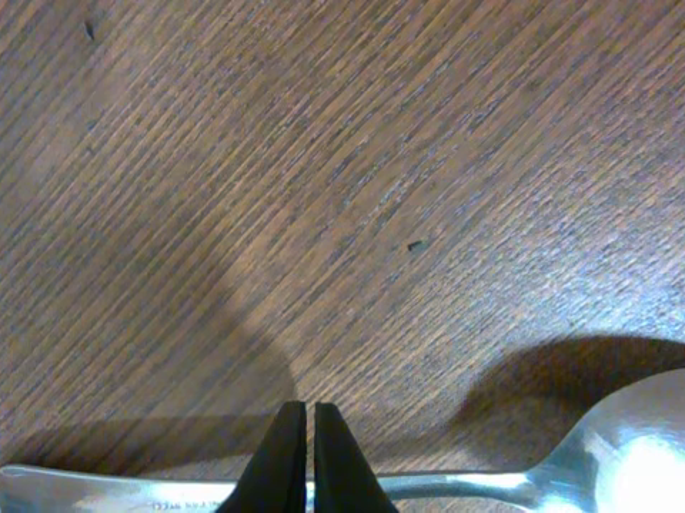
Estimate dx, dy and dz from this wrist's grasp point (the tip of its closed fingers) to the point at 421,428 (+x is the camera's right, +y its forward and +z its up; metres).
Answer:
(0.026, 0.013, -0.005)

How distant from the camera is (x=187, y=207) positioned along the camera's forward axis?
103 millimetres

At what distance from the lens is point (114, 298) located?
0.344 ft

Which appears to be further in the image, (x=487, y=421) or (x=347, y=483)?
(x=487, y=421)

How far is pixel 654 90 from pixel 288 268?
8.5cm

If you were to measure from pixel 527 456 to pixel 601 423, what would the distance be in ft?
0.056

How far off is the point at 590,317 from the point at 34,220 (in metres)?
0.128

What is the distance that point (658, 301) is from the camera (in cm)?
10.4

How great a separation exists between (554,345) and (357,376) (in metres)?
0.044

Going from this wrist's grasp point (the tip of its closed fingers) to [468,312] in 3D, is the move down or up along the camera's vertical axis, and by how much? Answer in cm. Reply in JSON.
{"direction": "up", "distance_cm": 2.2}

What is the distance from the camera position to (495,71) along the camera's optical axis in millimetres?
100

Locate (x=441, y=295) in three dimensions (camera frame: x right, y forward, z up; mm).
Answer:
(22, 104, -9)

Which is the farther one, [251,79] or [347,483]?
[251,79]

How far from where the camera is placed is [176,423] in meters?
0.108

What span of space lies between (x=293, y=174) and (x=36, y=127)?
0.061 metres

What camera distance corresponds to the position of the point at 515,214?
0.336 ft

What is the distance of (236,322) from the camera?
0.105 metres

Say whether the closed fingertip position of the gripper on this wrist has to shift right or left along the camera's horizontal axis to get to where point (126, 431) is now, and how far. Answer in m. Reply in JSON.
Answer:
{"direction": "left", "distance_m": 0.045}

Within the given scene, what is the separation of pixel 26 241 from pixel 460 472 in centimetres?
11.5

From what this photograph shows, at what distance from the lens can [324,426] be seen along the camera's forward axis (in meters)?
0.079

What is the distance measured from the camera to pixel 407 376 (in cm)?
10.6

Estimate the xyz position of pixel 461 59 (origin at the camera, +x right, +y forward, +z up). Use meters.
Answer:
(0.025, 0.099, 0.042)

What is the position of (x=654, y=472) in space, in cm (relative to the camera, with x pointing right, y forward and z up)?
(6.6, 10.4, -4.6)

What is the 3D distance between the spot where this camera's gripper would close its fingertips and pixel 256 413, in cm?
1.8
